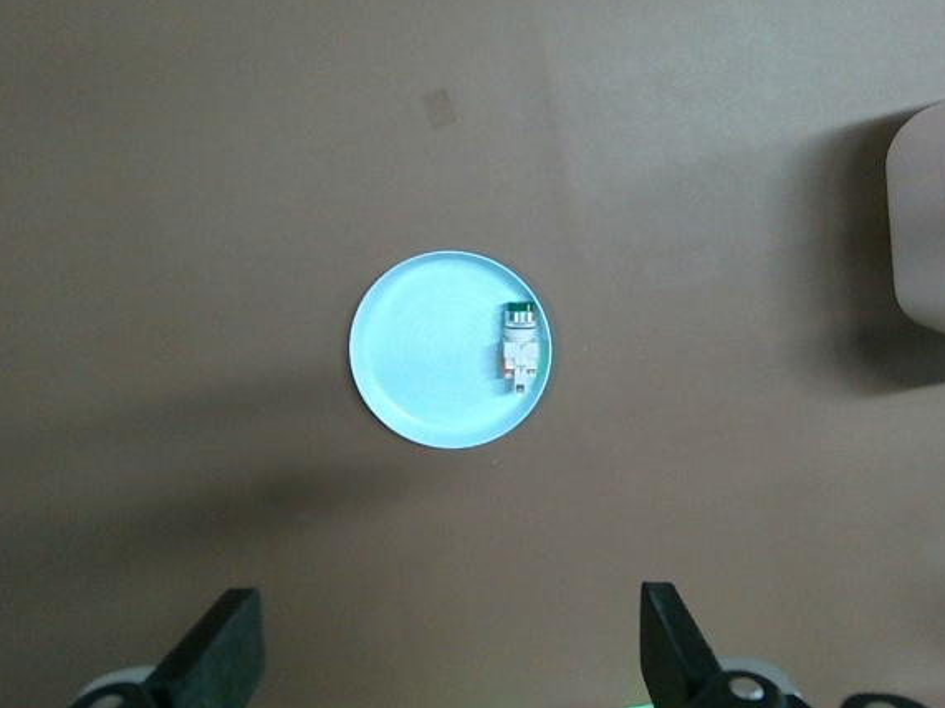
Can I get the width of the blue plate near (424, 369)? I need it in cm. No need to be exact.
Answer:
19 centimeters
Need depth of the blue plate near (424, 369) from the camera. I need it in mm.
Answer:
606 millimeters
